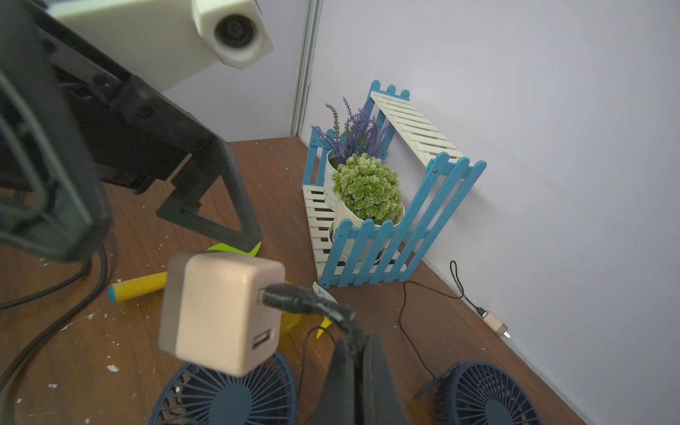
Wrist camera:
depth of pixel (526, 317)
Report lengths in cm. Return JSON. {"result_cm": 49.4}
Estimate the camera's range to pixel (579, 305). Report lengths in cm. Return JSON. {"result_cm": 42.9}
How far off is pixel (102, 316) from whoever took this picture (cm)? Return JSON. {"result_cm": 33.9}
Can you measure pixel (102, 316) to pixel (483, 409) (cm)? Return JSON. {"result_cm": 54.2}
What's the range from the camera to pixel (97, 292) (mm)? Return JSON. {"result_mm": 355}
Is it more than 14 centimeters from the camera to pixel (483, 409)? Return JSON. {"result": true}
